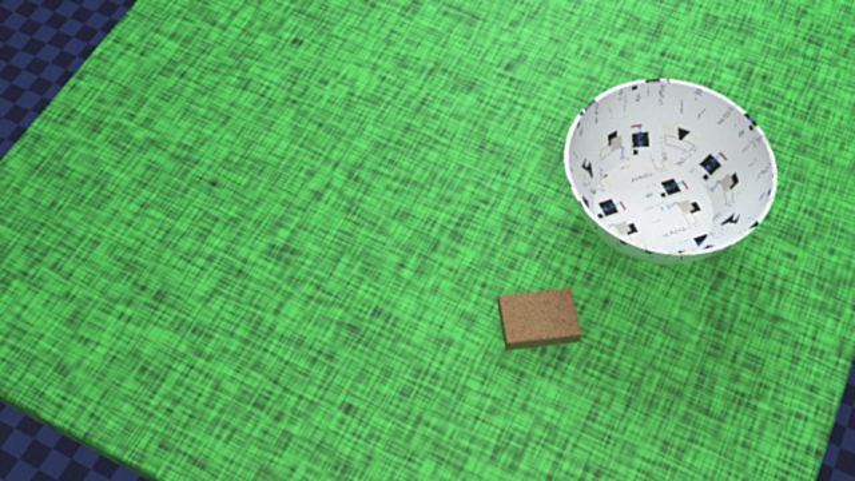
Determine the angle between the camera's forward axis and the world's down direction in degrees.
29
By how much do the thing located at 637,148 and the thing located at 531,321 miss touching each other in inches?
1.6
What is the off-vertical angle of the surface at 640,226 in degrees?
90
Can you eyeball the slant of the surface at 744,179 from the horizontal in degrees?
66
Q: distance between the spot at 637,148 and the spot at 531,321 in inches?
6.9
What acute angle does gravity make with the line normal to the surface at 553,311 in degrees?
0
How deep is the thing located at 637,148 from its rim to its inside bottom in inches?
2.5
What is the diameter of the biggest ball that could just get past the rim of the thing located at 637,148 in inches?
5.7
